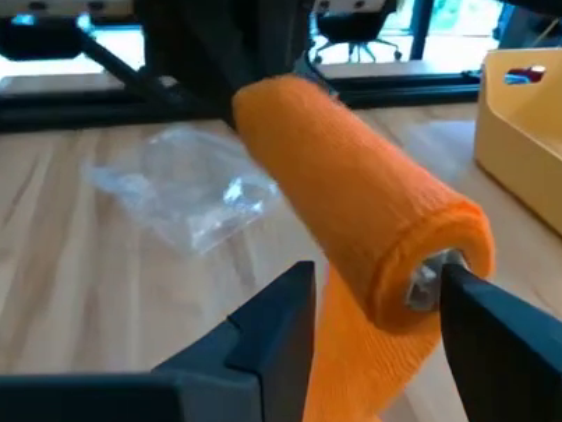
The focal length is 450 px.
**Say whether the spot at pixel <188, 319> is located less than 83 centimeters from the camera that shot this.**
yep

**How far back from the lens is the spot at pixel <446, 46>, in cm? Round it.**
Depth: 303 centimeters.

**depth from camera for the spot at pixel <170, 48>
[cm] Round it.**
Around 19 centimeters.

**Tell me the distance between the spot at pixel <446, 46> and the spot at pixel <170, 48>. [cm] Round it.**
It's about 327 centimeters.

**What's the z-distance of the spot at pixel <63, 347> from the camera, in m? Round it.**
0.32 meters.

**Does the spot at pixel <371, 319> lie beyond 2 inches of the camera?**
yep

